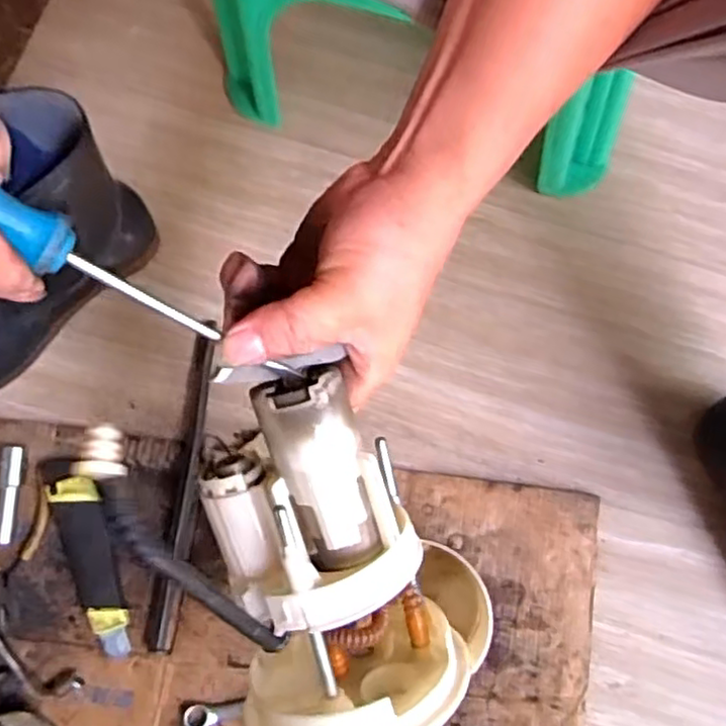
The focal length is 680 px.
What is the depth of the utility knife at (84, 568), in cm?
53.7
